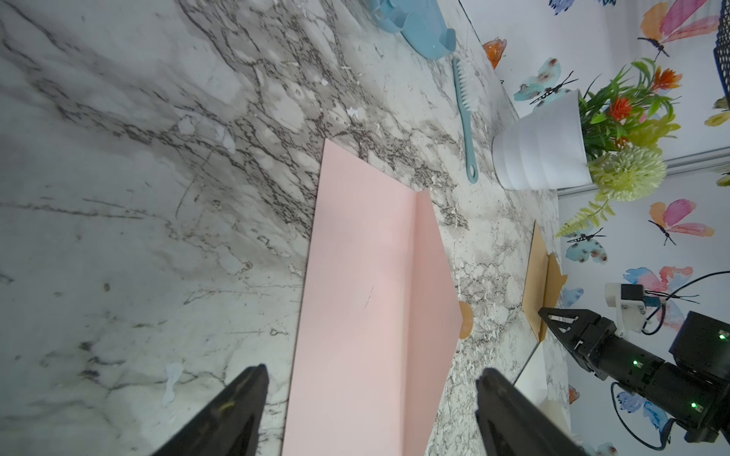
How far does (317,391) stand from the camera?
0.16 meters

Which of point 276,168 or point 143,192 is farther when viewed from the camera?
point 276,168

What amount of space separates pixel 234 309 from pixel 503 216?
42.3cm

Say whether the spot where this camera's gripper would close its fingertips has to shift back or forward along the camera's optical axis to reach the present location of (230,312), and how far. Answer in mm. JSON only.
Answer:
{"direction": "forward", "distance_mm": 37}

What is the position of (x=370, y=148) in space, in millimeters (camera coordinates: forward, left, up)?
(219, -2, 67)

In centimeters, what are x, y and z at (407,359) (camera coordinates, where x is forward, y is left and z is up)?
(22.2, -3.4, -10.4)

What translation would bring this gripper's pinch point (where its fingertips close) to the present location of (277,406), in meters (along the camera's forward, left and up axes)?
(0.048, 0.051, -0.041)

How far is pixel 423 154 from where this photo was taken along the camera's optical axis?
0.28 meters

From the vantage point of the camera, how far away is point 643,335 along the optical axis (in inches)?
24.30

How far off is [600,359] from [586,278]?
0.48 metres

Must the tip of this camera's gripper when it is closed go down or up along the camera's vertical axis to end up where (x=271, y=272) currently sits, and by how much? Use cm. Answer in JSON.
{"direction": "up", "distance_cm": 2.9}

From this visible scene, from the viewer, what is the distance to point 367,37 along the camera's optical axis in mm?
231

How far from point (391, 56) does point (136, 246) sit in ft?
0.83

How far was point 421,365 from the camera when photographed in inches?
8.33

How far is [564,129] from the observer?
0.34m

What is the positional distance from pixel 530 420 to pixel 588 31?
623 mm

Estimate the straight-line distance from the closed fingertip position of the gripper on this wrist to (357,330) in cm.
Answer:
9.4

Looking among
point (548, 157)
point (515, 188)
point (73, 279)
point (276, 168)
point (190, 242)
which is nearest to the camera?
point (73, 279)

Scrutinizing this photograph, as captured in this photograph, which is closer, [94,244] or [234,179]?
[94,244]

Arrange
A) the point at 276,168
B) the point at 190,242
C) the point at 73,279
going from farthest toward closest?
the point at 276,168
the point at 190,242
the point at 73,279

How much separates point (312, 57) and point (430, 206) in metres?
0.16

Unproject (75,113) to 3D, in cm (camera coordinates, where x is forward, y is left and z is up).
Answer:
(10.1, 11.6, 4.4)

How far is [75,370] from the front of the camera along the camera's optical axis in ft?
0.31

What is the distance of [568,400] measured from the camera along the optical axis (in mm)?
679

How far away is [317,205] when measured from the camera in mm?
175

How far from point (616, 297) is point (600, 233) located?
470mm

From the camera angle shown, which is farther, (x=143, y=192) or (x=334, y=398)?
(x=334, y=398)
